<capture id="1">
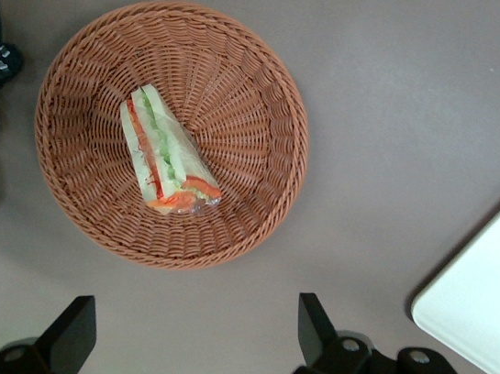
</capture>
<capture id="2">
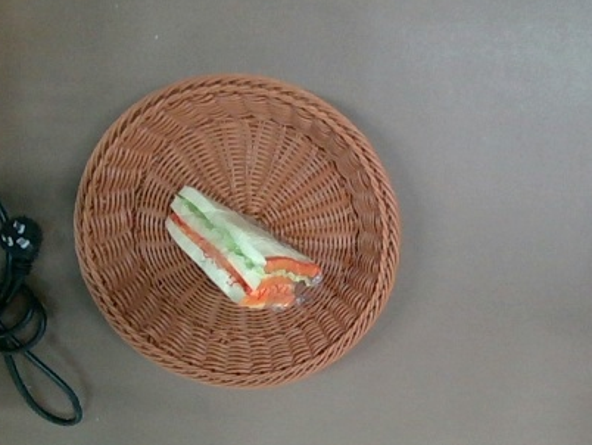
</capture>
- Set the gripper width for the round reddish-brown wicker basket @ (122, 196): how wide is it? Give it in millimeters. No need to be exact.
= 292
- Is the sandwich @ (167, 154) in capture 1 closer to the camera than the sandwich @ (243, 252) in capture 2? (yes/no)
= Yes
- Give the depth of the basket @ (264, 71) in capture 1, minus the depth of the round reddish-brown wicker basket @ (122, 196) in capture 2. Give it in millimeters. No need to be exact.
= -164
